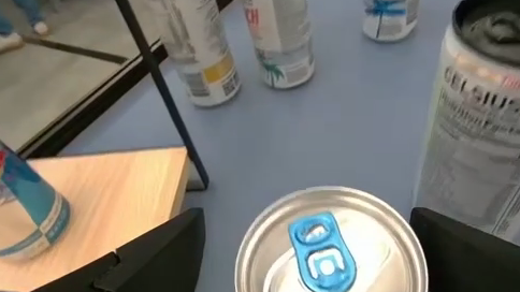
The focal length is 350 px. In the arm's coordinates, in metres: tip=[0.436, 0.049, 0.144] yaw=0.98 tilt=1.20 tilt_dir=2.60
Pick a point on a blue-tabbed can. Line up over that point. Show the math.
Blue-tabbed can: pixel (328, 279)
Going straight down, the gripper lands at: (307, 224)
Gap right in the picture: about 0.003 m
Gap up in the picture: about -0.021 m
Picture right, in the arm's axes = (cos(yaw), sin(yaw)) = (cos(0.98), sin(0.98)) = (0.557, 0.830)
Picture up, in the arm's axes = (-sin(yaw), cos(yaw)) = (-0.830, 0.557)
Move = gap right * picture right + gap up * picture up = 0.003 * (0.557, 0.830) + (-0.021) * (-0.830, 0.557) = (0.019, -0.009) m
New position = tip + move = (0.436, 0.049) + (0.019, -0.009) = (0.455, 0.040) m
Length of the move = sqrt(0.019^2 + (-0.009)^2) = 0.021 m
Lined up before the move (within 0.02 m)? 0.021 >= 0.02, so no
